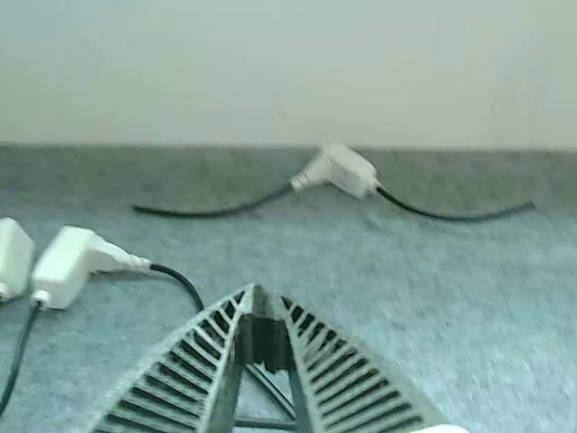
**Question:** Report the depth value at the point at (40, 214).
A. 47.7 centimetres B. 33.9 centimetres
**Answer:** B

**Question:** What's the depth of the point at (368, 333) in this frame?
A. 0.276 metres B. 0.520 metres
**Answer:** A

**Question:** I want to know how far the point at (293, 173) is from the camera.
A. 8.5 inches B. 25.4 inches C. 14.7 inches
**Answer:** C

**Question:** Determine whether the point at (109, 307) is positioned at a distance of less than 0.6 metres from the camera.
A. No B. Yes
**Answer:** B

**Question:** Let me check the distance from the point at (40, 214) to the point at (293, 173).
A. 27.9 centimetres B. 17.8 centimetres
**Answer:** B

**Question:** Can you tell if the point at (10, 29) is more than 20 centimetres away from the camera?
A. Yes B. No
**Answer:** A

